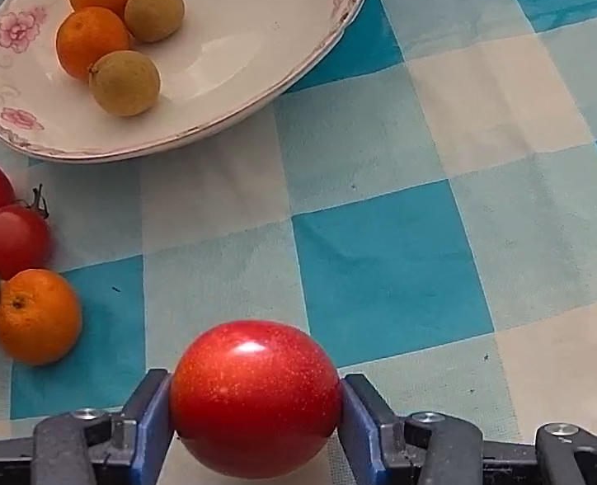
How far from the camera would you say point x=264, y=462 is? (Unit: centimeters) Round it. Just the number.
12
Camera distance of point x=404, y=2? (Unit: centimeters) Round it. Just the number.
25
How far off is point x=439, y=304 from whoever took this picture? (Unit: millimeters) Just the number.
185
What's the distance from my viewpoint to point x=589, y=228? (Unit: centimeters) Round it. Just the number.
18
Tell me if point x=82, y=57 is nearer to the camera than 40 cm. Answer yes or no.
Yes.
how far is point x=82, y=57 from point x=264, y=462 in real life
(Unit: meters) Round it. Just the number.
0.19
